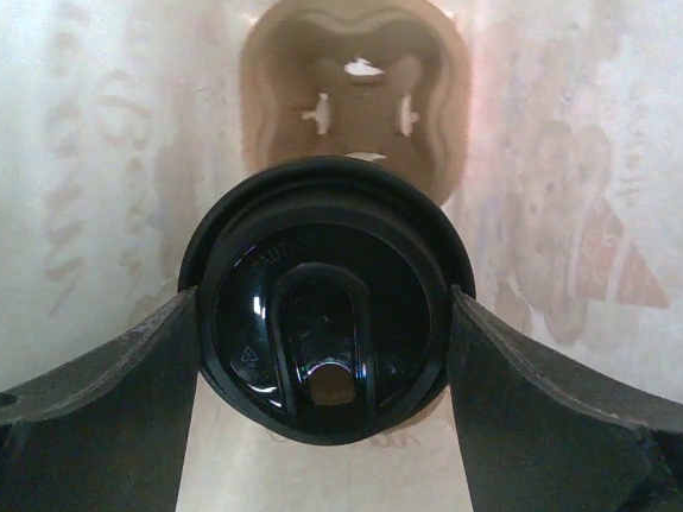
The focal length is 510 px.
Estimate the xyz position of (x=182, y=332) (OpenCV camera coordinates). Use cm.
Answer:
(-3.9, 1.8, 12.3)

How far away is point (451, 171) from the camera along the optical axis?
0.24 metres

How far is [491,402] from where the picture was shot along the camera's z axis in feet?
0.36

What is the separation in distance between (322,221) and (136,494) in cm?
7.4

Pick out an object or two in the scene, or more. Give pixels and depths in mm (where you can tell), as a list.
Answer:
- white bag (652, 139)
- coffee (322, 341): 144 mm
- brown carrier (353, 94): 225 mm

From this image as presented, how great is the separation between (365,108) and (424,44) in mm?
37

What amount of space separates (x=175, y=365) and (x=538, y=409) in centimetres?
7.8

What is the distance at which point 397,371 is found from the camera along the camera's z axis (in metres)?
0.14

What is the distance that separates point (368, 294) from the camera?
0.14 metres

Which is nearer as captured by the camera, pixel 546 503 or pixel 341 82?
pixel 546 503

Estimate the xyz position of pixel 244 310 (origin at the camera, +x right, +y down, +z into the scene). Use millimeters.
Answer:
(-27, 15, 140)

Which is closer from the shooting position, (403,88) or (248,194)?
(248,194)

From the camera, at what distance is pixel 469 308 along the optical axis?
13.0 centimetres

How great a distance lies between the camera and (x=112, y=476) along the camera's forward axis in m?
0.09

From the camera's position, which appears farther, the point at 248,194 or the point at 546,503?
the point at 248,194

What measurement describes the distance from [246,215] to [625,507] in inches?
4.15

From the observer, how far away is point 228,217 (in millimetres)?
141

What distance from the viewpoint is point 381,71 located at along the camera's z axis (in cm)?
22.4
